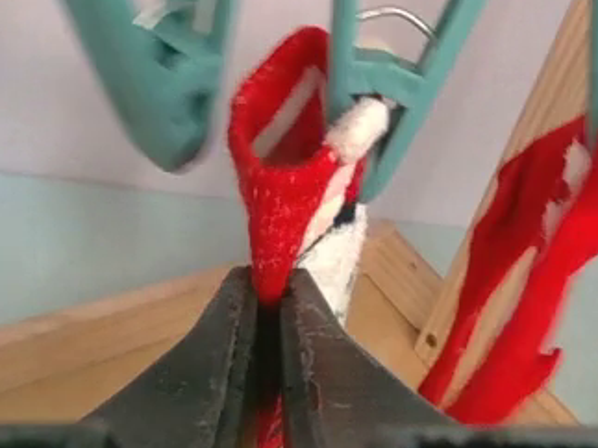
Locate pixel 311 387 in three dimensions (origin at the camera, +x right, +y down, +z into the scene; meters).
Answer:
(0.001, 0.018, 0.091)

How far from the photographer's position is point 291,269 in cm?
13.7

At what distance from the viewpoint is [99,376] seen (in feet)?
1.725

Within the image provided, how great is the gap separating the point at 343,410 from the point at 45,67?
0.564 m

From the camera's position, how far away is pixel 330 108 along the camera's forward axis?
5.63 inches

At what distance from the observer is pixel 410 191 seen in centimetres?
74.1

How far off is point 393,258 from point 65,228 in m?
0.264

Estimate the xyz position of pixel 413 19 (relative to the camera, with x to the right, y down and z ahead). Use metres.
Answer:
(0.085, -0.152, 0.587)

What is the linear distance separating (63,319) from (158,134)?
37.6cm

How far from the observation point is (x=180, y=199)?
2.262 ft

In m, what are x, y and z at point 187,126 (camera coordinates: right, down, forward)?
(-0.021, -0.018, 0.147)

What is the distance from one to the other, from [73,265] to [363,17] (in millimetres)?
288

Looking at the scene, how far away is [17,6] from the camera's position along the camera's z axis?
1.832 ft

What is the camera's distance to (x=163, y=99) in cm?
13.8

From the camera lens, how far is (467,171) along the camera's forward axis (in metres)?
0.736

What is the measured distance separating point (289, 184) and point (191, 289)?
0.430m

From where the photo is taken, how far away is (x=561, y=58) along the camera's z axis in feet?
1.541

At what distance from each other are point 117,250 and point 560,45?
357 millimetres
